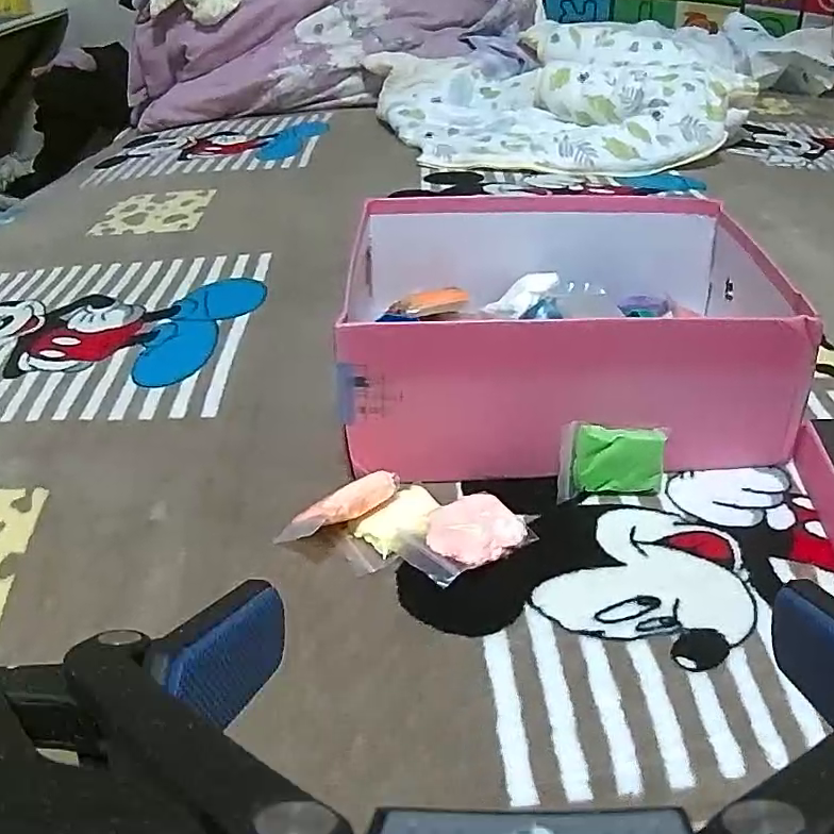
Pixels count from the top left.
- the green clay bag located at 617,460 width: 4.0 centimeters
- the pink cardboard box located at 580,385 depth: 45.5 centimeters
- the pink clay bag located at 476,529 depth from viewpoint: 42.8 centimeters
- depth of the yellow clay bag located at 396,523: 43.6 centimeters
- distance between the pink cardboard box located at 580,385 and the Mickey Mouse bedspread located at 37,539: 34.0 centimeters
